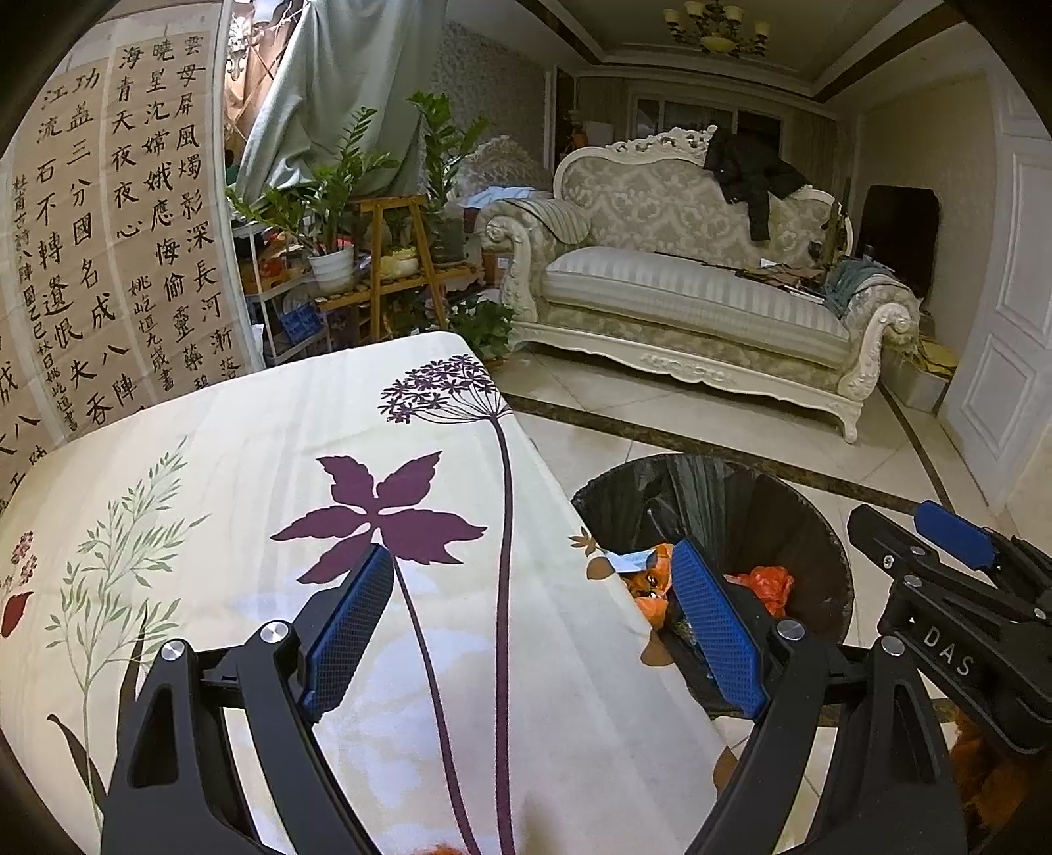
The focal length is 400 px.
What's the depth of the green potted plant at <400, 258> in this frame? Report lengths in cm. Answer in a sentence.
The green potted plant at <400, 258> sits 114.2 cm from the camera.
